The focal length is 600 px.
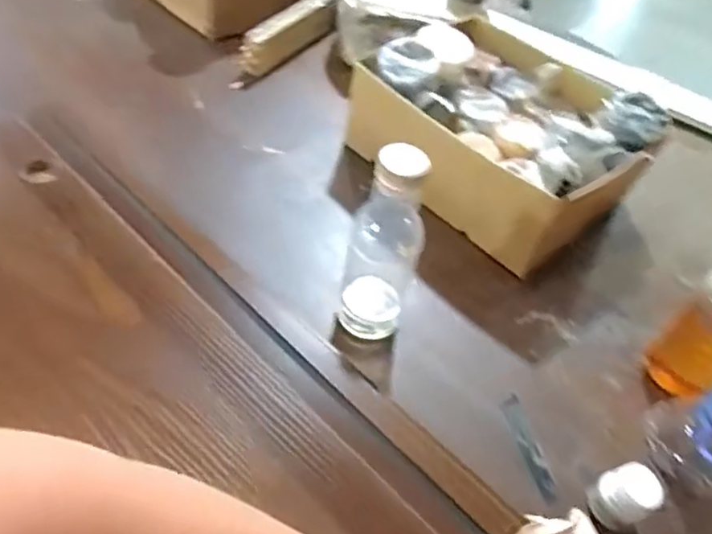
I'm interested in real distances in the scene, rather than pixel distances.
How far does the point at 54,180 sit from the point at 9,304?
135 mm

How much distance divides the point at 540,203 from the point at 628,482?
275mm

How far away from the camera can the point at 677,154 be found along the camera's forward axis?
0.871 m

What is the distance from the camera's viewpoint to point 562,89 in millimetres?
774

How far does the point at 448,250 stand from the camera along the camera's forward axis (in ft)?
2.313

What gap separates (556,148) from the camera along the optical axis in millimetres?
656

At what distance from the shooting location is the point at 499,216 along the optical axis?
26.54 inches

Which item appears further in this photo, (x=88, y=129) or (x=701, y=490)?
(x=88, y=129)

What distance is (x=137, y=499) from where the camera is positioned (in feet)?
0.795

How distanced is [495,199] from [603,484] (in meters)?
0.308

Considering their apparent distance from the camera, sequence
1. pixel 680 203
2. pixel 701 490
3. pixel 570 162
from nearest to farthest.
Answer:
pixel 701 490
pixel 570 162
pixel 680 203

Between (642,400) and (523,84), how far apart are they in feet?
1.404

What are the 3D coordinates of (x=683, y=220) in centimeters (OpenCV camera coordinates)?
(46.6, -6.6, 85.4)

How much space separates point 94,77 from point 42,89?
0.234 feet

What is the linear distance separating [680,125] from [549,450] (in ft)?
1.892

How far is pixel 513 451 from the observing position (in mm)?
550

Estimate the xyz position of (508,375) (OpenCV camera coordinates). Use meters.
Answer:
(0.153, 0.108, 0.605)

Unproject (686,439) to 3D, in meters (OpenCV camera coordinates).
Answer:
(0.305, 0.159, 0.558)

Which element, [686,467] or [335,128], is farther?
[335,128]

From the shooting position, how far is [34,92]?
810 mm

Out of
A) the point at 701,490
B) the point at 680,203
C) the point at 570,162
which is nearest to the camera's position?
the point at 701,490

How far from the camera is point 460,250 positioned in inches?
27.87

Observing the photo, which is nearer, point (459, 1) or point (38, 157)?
point (38, 157)
